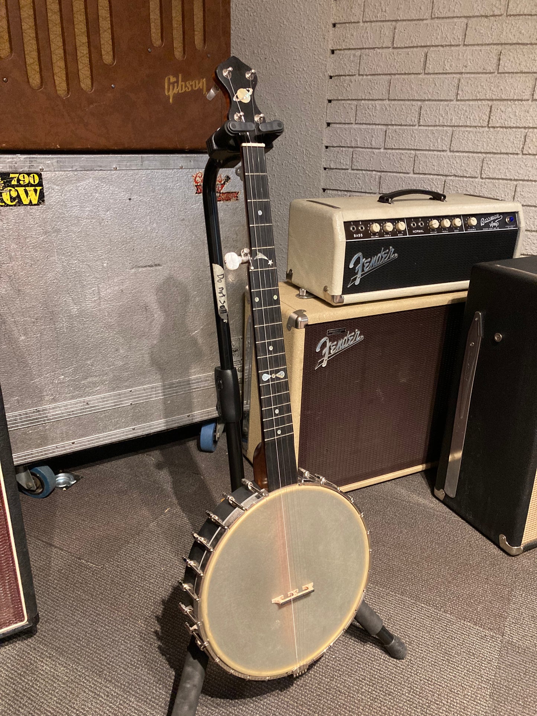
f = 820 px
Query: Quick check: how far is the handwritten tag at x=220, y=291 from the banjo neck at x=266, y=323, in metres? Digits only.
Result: 0.154
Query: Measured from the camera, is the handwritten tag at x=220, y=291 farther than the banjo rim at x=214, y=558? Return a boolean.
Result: True
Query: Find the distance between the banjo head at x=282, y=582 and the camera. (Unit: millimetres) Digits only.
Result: 1216
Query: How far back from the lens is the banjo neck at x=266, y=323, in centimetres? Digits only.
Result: 120.9
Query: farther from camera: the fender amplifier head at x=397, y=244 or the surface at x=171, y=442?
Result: surface at x=171, y=442
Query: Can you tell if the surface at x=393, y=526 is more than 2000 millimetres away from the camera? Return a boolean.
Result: False
